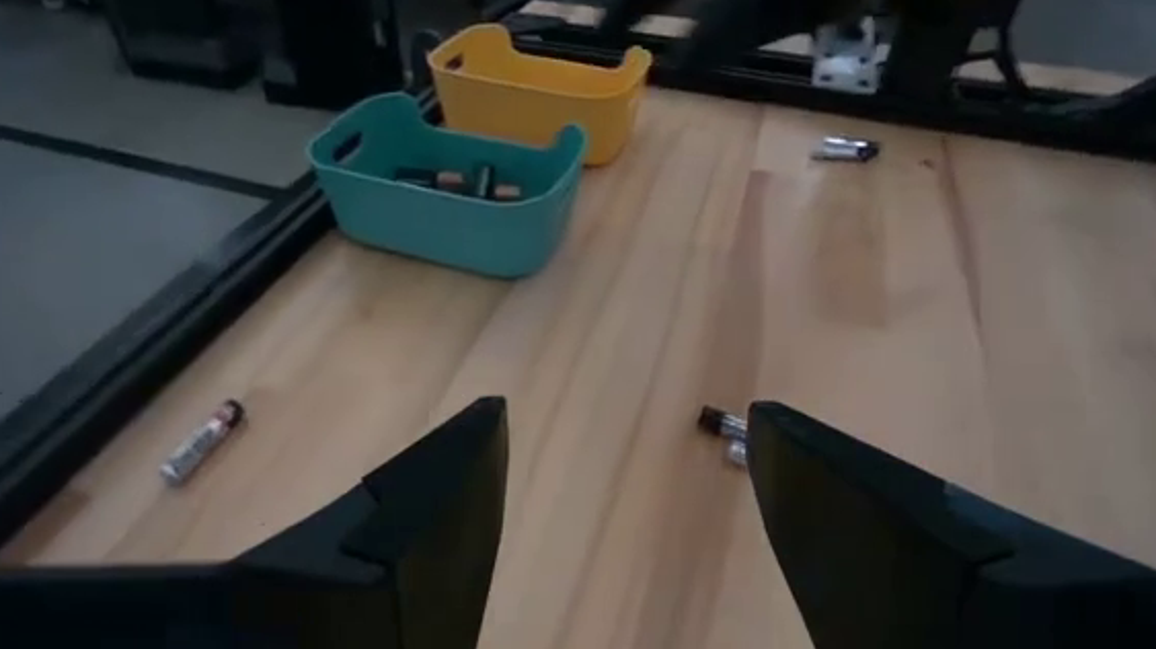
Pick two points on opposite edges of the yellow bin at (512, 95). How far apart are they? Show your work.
Actual span ≈ 14.6 cm
Opposite edges: (435, 76), (635, 109)
Span in pixels = √((635 − 435)² + (109 − 76)²) = 203 px
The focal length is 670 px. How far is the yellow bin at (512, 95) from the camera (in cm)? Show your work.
Depth = focal length × actual span / span in pixels = 670 × 14.6 / 203 = 48.2 cm
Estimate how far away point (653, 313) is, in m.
0.37
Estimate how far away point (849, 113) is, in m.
0.55
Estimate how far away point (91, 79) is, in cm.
252.8
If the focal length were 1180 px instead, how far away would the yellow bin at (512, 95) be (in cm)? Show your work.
Depth = focal length × actual span / span in pixels = 1180 × 14.6 / 203 = 84.9 cm
